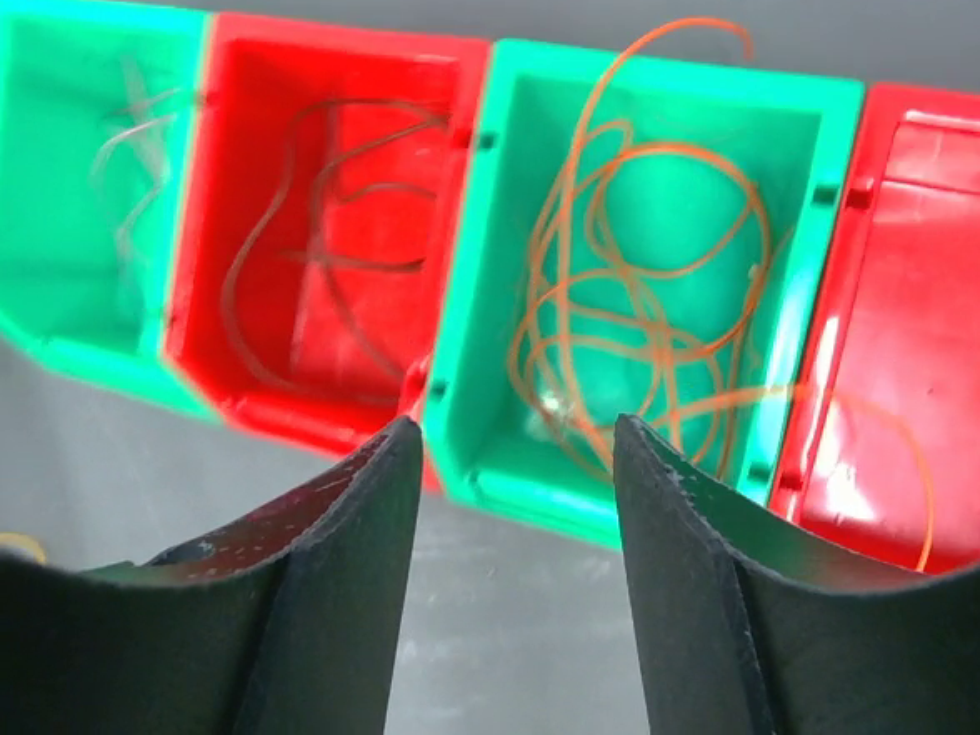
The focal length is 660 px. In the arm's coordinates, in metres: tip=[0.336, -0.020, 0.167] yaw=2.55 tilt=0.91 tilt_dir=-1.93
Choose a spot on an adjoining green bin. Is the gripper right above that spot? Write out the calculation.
Adjoining green bin: pixel (90, 217)
Going straight down, the gripper lands at: (617, 387)
Offset right in the image: about -0.276 m
Offset up in the image: about 0.084 m
Image right, in the arm's axes = (cos(yaw), sin(yaw)) = (cos(2.55), sin(2.55)) = (-0.830, 0.558)
Image up, in the arm's axes = (-sin(yaw), cos(yaw)) = (-0.558, -0.830)
Move = offset right * image right + offset up * image up = -0.276 * (-0.830, 0.558) + 0.084 * (-0.558, -0.830) = (0.182, -0.224) m
New position = tip + move = (0.336, -0.020) + (0.182, -0.224) = (0.518, -0.244) m
Length of the move = sqrt(0.182^2 + (-0.224)^2) = 0.289 m
Lined up (within 0.02 m)? 0.289 >= 0.02, so no
